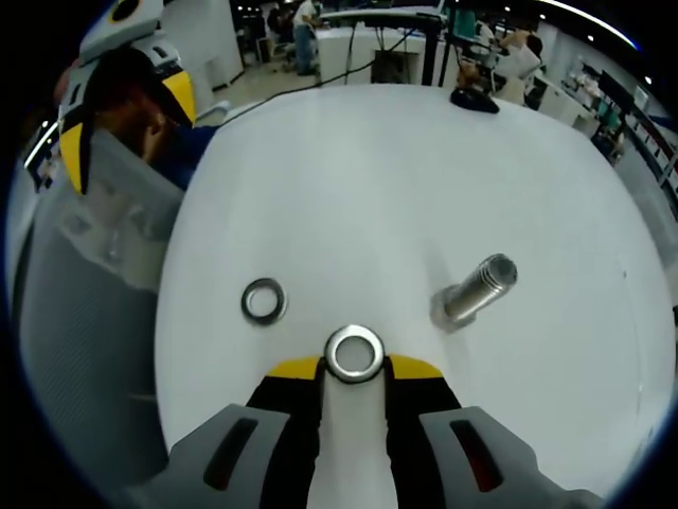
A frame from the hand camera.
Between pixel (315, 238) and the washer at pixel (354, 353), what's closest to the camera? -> The washer at pixel (354, 353).
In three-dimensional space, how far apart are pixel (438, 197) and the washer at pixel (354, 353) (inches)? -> About 5.9 in.
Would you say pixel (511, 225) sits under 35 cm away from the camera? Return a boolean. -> True
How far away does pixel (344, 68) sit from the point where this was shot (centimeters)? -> About 129.2 cm.
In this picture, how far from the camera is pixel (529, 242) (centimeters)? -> About 16.2 cm.
